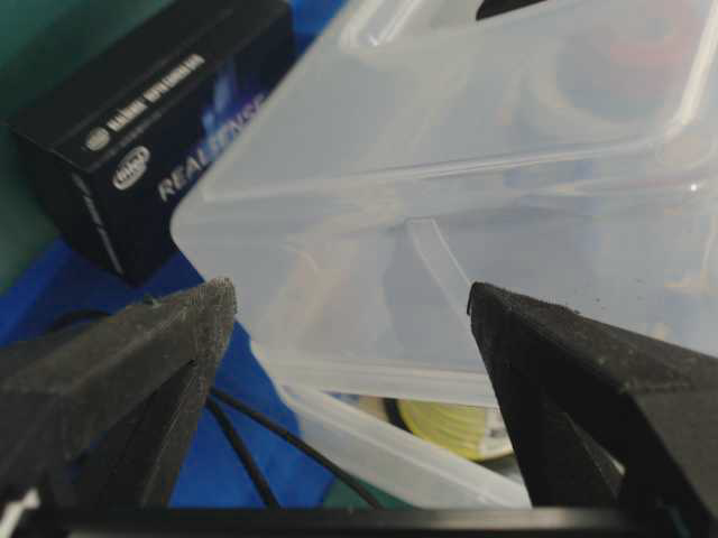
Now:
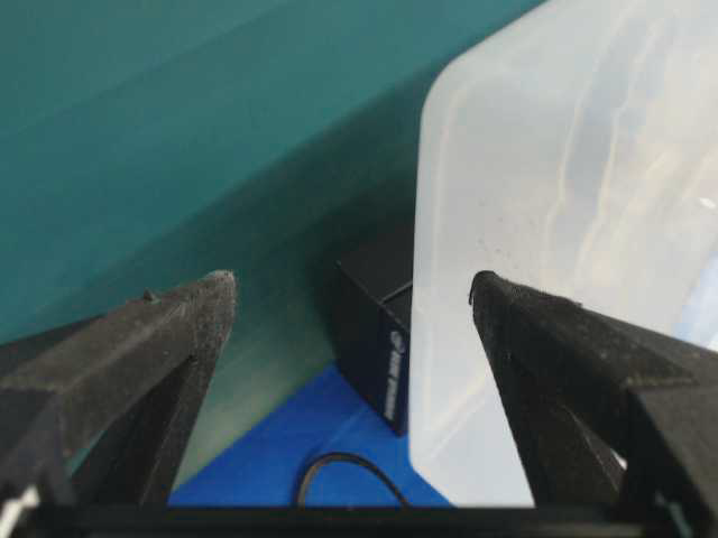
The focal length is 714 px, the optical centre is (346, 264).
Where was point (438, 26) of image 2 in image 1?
out of view
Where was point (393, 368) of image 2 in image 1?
[94, 215]
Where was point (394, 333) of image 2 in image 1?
[75, 176]
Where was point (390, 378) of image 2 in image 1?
[98, 227]
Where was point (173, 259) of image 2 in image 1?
out of view
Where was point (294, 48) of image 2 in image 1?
out of view
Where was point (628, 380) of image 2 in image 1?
on the gripper
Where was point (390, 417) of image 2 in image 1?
[120, 270]
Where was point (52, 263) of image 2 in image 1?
out of view
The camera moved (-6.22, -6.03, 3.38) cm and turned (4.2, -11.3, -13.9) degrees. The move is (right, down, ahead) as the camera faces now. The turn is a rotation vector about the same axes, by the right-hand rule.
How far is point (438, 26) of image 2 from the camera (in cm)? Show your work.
In image 1: out of view, so can't triangulate
Depth by eye ≈ 29.3 cm
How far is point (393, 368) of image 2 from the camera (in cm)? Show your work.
In image 1: (94, 215)
Lens distortion: small
Corrected for the turn = (94, 215) rotated by (-4.2, 11.3, 13.9) degrees = (255, 229)
Shift in y = 229 - 368 = -139 px
Pixels from centre = 229 - 264 = -35 px
Depth = (focal length * move down - pixels from centre * move ahead) / shift = (714 * (-6.03) - (-35) * 3.38) / (-139) = (-4305.42 - (-118.3)) / (-139) = -4187.12 / (-139) = 30.1 cm
